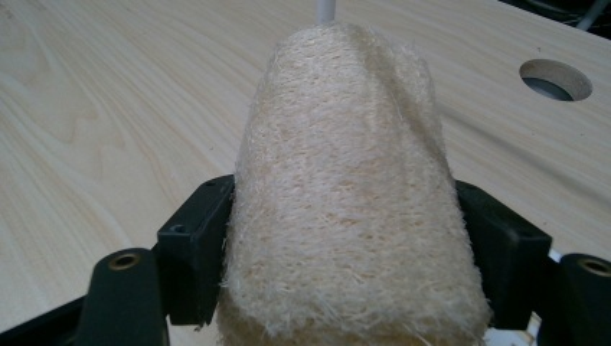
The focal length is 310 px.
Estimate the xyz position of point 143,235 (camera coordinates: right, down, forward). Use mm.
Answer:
(-86, 34, 166)

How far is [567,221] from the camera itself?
6.56 inches

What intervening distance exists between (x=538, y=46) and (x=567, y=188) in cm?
13.5

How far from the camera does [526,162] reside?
18.8cm

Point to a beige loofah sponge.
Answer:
[346, 195]

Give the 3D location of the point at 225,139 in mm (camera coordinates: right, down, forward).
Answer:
(-51, -22, 202)

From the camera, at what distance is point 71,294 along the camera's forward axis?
5.89 inches

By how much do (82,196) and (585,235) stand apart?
0.906 ft

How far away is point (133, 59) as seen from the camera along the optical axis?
25.1 centimetres

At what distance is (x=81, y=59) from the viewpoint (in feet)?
0.827

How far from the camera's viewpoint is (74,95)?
22.8cm

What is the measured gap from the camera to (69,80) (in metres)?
0.239

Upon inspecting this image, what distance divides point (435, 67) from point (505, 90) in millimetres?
50

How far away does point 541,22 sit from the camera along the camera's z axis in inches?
10.47

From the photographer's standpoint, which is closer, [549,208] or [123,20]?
[549,208]

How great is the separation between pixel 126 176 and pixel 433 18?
0.273 meters

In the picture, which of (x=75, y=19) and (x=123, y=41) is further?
(x=75, y=19)

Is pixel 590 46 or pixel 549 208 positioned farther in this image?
pixel 590 46
